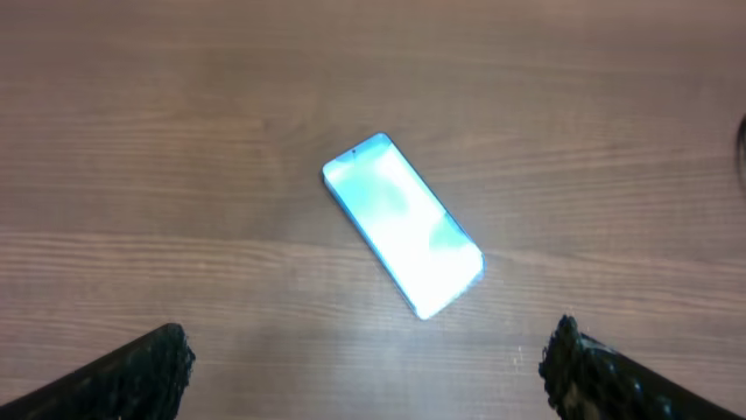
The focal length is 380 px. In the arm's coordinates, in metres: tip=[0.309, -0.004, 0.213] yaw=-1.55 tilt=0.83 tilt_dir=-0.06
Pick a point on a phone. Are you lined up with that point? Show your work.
Phone: at (403, 225)
Where the gripper would land, going straight down: (347, 354)
Offset right in the picture ≈ 0.045 m
Offset up in the picture ≈ 0.106 m
Picture right, in the arm's axes = (cos(yaw), sin(yaw)) = (cos(-1.55), sin(-1.55)) = (0.021, -1.000)
Picture up, in the arm's axes = (-sin(yaw), cos(yaw)) = (1.000, 0.021)
Move = offset right · picture right + offset up · picture up = 0.045 · (0.021, -1.000) + 0.106 · (1.000, 0.021) = (0.107, -0.043) m
Goal = tip + move = (0.309, -0.004) + (0.107, -0.043) = (0.416, -0.047) m
Distance to move = √(0.107² + (-0.043)²) = 0.115 m
Lined up (within 0.02 m)? 0.115 ≥ 0.02, so no
